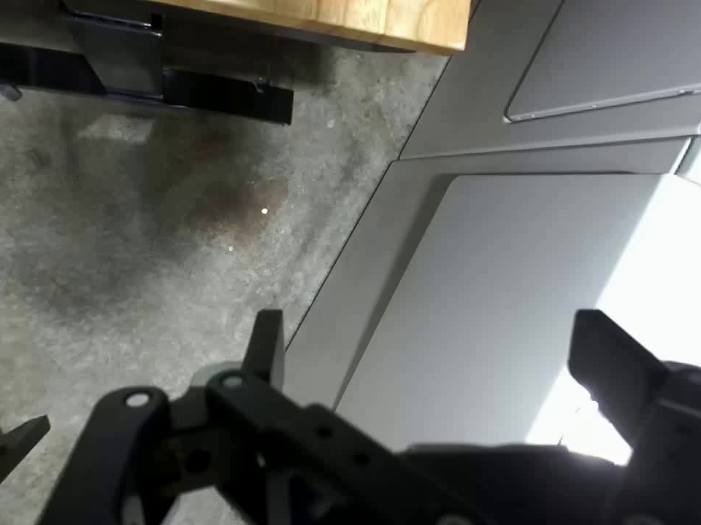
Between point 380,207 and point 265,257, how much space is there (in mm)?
302

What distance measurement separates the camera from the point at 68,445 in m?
1.196

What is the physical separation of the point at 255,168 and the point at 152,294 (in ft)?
1.233

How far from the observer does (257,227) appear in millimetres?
1273

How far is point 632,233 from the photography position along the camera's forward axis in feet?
1.882

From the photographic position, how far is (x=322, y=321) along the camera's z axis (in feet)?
4.080

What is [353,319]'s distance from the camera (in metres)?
1.104

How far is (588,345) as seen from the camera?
15.3cm

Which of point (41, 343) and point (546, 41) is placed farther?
point (41, 343)

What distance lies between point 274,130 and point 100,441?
1220 mm

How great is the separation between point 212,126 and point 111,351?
0.561m

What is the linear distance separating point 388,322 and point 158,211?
1.953 ft

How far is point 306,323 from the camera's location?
1329 millimetres

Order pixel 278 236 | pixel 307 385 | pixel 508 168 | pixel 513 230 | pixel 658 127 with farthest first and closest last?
pixel 278 236, pixel 307 385, pixel 508 168, pixel 513 230, pixel 658 127

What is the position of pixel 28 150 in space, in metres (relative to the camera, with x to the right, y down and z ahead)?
(-0.668, -0.233, 1.087)

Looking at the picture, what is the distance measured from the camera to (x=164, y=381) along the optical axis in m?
1.249

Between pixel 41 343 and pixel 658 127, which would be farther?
pixel 41 343

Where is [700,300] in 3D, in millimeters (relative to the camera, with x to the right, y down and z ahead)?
(347, 37, 548)

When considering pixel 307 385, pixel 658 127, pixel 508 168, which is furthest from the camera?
pixel 307 385

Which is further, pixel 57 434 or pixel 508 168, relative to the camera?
pixel 57 434

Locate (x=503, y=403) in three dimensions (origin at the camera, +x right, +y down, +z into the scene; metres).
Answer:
(0.173, 0.161, 0.616)

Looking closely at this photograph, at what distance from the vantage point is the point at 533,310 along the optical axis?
0.647 m

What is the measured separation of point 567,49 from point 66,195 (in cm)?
101.5
